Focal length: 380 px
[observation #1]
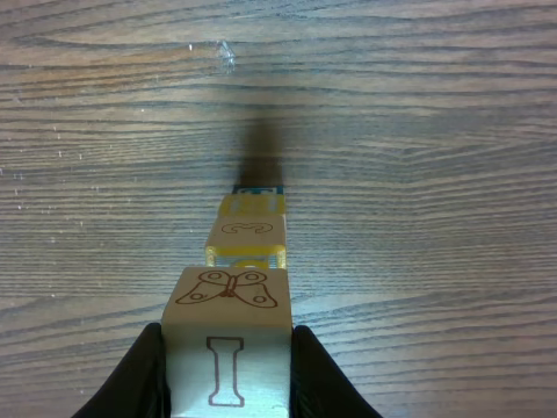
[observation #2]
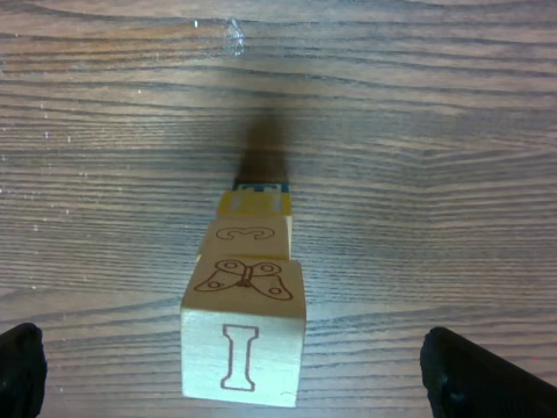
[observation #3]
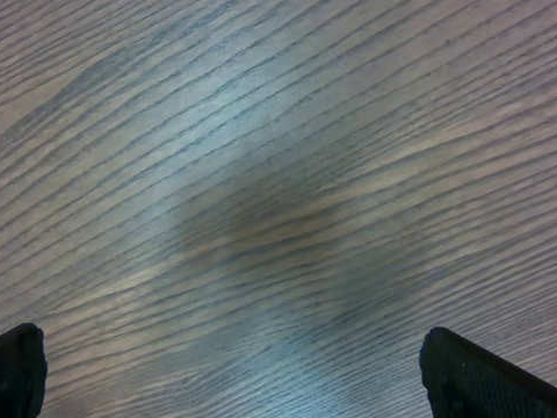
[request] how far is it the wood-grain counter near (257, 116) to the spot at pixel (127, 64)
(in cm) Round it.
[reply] About 8 cm, straight-line.
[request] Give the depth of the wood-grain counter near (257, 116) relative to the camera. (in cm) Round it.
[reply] I'd say 21 cm.
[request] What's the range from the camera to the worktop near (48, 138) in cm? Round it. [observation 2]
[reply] Estimated at 19 cm.
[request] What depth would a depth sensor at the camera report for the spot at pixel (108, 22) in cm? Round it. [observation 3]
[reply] It's about 20 cm away.
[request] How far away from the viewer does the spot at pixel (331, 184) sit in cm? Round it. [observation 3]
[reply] The camera is 22 cm from the spot at pixel (331, 184).
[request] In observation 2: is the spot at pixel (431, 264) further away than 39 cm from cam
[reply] No.
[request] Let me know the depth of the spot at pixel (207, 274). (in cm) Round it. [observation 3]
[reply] 22 cm or so.
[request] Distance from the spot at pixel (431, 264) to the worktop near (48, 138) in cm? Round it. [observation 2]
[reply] Roughly 22 cm.
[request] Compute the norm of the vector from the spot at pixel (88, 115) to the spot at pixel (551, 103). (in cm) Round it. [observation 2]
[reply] That's roughly 23 cm.
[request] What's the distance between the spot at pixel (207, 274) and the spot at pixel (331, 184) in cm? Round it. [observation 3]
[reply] About 9 cm.
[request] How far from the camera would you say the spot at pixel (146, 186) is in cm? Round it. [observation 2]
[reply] Around 20 cm.
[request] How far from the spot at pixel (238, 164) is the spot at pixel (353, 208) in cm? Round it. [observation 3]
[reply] 7 cm
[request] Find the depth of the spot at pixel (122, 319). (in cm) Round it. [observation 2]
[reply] Roughly 23 cm from the viewpoint.
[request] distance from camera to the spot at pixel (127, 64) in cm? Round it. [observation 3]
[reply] Approximately 20 cm.
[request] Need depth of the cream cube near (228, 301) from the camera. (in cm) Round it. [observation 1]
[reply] It's roughly 9 cm from the lens.
